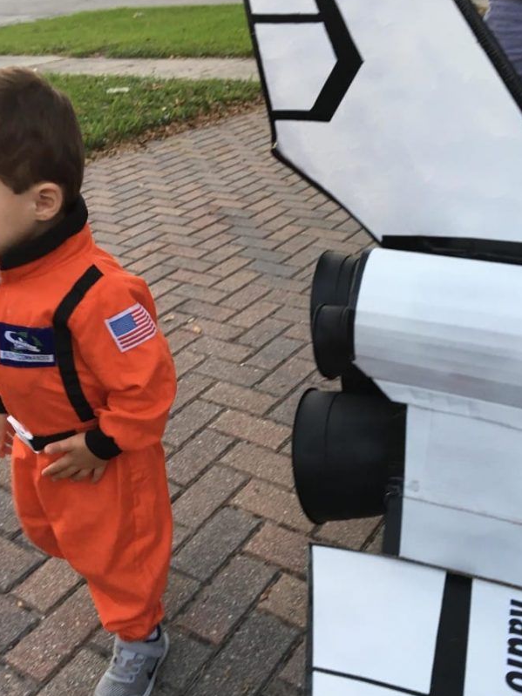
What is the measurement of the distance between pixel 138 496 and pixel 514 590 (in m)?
0.76

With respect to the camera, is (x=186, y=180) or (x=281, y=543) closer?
(x=281, y=543)

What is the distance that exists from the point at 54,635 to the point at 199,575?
1.36ft

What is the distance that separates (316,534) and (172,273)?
207cm

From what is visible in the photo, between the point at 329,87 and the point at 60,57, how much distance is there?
981 centimetres

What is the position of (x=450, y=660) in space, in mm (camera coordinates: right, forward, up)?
(282, 1175, -465)

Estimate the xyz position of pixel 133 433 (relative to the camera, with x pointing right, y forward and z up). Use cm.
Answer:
(-24, 147, -16)

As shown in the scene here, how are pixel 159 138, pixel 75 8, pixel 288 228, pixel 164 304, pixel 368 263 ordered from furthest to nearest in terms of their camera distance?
pixel 75 8
pixel 159 138
pixel 288 228
pixel 164 304
pixel 368 263

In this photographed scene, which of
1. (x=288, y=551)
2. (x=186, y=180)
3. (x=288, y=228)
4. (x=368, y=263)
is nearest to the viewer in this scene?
(x=368, y=263)

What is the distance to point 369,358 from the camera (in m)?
1.29

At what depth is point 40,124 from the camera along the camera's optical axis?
54.1 inches

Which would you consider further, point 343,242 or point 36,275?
point 343,242

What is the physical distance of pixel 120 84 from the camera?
26.7 feet

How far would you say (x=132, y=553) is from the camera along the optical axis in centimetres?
167

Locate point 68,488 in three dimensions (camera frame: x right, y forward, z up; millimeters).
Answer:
(-402, 1618, -293)

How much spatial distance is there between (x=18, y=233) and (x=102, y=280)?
17cm

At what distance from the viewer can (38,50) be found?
10468 millimetres

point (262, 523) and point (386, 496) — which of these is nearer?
point (386, 496)

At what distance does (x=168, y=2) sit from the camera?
1572 cm

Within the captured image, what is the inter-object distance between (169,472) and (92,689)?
832 mm

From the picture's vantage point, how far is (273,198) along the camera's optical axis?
5007 millimetres

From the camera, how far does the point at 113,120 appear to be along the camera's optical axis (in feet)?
22.1

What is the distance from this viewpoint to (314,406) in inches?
58.6
